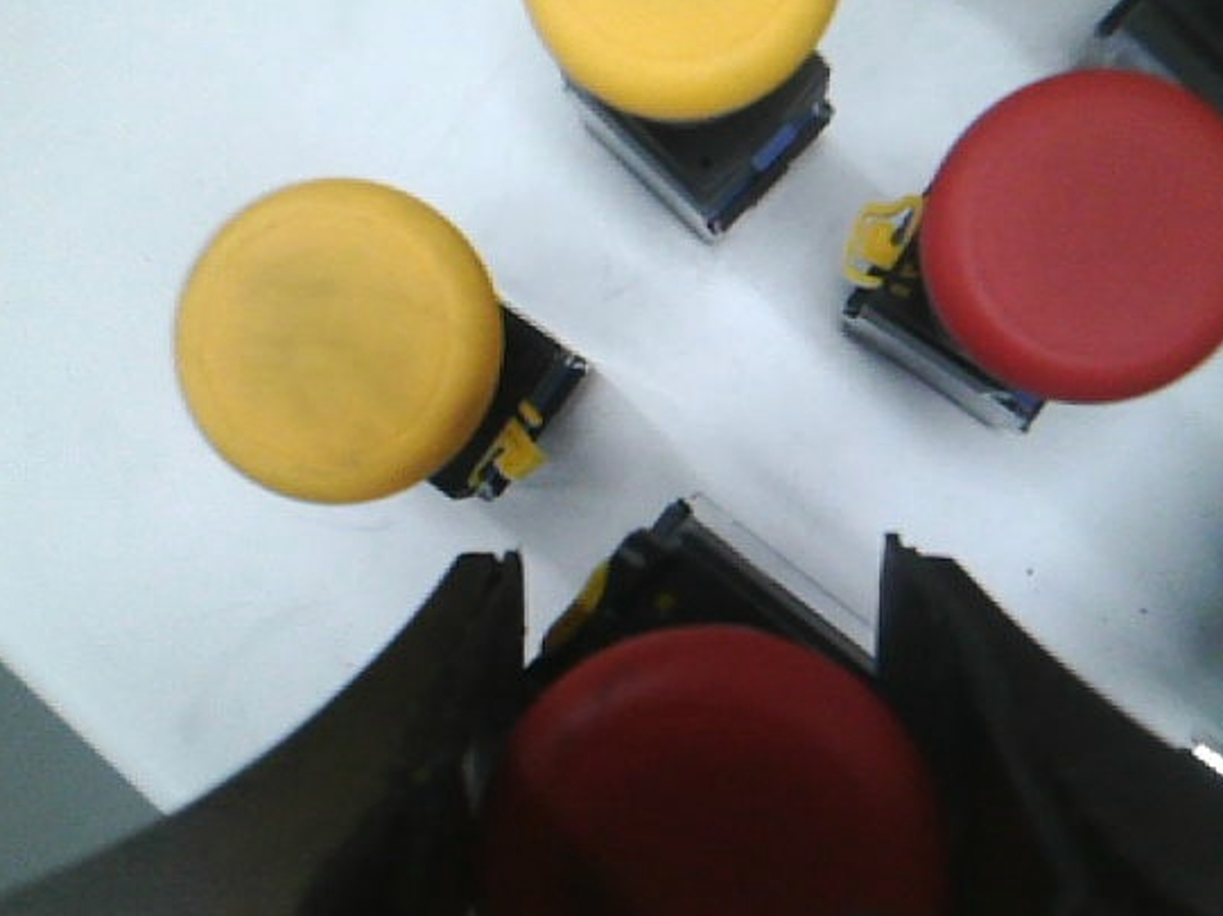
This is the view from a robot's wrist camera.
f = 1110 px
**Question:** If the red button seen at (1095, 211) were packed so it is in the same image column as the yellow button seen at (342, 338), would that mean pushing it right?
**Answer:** no

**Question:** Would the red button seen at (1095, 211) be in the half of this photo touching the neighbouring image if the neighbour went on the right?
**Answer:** yes

